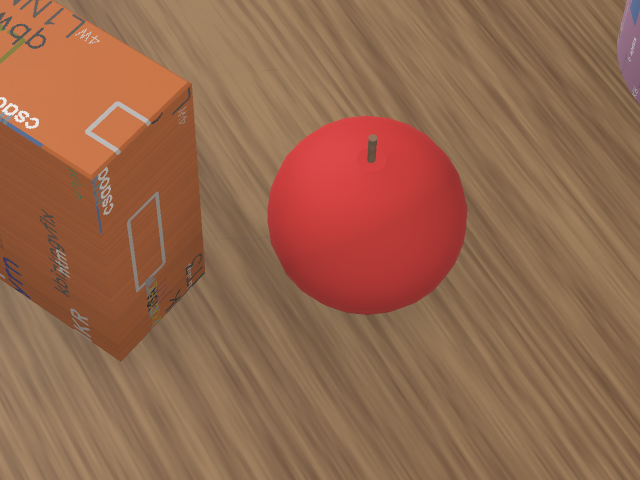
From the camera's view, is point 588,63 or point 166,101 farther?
point 588,63

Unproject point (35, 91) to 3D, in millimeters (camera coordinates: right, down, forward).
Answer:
(-76, -39, 433)

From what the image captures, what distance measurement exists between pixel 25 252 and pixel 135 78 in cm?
7.5

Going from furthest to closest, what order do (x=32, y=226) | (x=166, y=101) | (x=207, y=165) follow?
(x=207, y=165) > (x=32, y=226) > (x=166, y=101)

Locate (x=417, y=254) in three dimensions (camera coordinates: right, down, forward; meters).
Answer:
(0.028, 0.004, 0.469)

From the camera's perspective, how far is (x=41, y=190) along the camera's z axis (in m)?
0.442

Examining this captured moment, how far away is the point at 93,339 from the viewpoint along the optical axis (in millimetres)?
495

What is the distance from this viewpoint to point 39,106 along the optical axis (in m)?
0.430

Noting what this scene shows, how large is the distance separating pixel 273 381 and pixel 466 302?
66 mm

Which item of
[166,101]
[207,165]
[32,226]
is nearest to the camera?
[166,101]

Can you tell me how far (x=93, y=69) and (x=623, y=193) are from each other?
19.0 cm

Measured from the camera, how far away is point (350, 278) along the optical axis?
470 mm

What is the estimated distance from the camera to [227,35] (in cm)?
57.0

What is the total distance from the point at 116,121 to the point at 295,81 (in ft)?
0.460

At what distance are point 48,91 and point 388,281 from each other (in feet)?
0.367

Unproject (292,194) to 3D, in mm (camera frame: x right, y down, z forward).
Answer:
(-8, -13, 474)

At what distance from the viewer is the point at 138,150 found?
43.1cm

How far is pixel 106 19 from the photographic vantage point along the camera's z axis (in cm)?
57.3

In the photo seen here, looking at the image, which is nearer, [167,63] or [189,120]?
[189,120]

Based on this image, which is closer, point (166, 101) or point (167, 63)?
point (166, 101)

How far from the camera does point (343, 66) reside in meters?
0.563

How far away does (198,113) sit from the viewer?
1.805 feet

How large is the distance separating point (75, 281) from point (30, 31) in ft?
0.244
